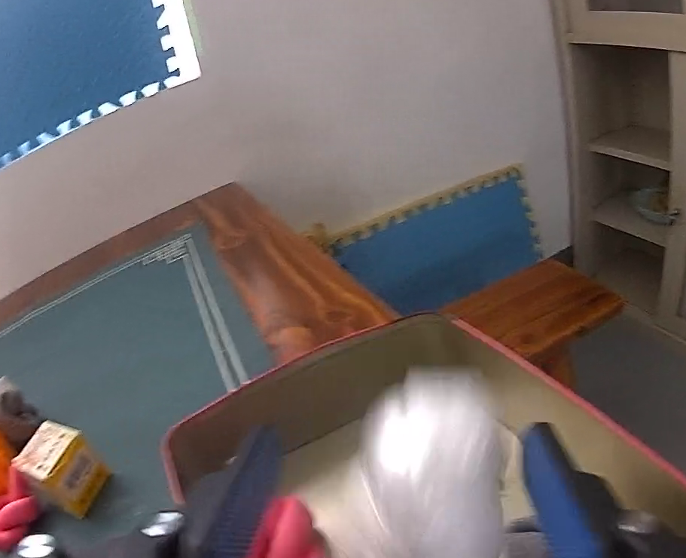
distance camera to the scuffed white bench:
No scuffed white bench in view.
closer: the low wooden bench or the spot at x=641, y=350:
The low wooden bench.
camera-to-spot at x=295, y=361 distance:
249 mm.
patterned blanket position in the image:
Not visible.
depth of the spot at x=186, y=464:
220 mm.
